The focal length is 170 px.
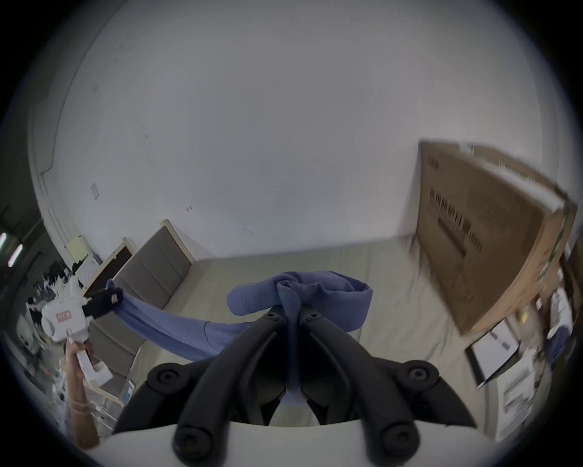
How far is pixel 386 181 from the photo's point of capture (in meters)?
0.669

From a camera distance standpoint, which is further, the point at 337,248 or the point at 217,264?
the point at 217,264

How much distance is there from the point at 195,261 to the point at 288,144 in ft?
3.457

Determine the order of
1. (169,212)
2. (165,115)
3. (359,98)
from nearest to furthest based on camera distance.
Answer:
(359,98) < (165,115) < (169,212)

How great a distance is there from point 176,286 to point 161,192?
0.627m

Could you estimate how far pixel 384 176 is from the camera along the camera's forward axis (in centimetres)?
65.6

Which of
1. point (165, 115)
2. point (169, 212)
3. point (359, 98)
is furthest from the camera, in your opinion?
point (169, 212)

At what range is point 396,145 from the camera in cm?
56.7

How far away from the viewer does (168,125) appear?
2.060 ft

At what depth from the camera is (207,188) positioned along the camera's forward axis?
0.825 metres

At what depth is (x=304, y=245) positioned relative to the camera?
3.101 ft

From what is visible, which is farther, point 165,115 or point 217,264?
point 217,264

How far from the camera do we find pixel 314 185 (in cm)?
74.0

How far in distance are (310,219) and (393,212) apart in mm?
417

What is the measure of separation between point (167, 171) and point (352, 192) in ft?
3.307

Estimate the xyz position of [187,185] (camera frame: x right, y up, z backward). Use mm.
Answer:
(-578, 272, -828)

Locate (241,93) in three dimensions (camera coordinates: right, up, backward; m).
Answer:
(-0.205, 0.572, -0.536)

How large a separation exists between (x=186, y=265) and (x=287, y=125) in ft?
3.635

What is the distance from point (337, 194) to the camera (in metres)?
0.747

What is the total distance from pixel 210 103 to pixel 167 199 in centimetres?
66.0

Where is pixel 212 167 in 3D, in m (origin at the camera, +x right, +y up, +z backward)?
(-0.386, 0.327, -0.750)

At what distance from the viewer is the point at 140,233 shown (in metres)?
1.171
